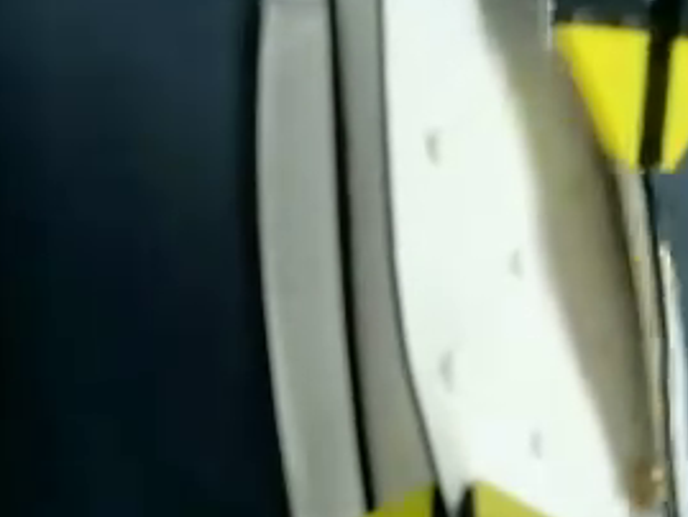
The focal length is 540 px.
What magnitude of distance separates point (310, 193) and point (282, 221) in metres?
0.011

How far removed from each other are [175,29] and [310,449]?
12.2 cm

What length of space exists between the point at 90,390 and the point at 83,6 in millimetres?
100

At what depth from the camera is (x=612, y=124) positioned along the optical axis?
125 mm

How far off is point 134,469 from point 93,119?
0.085 metres

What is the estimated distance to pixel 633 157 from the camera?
0.415ft

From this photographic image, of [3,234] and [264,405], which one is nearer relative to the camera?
[3,234]

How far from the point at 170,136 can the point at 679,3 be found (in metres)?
0.138

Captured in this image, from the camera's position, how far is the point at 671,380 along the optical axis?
146 mm

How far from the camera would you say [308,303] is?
14.2 centimetres

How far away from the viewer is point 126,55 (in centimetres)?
13.4

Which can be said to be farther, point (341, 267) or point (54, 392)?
point (341, 267)

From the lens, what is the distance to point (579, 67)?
0.404ft

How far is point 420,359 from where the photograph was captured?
110 millimetres

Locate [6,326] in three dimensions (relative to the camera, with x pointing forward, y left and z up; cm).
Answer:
(10.5, 7.7, -1.4)

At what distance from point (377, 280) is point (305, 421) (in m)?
0.042

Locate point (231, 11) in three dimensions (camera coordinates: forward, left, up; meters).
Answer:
(0.156, 0.038, 0.076)

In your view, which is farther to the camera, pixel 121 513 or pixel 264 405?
pixel 264 405

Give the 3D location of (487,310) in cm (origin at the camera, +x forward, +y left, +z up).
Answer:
(12.4, -3.3, -1.2)

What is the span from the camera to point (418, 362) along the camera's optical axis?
0.359 feet

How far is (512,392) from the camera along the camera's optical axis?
0.124 m
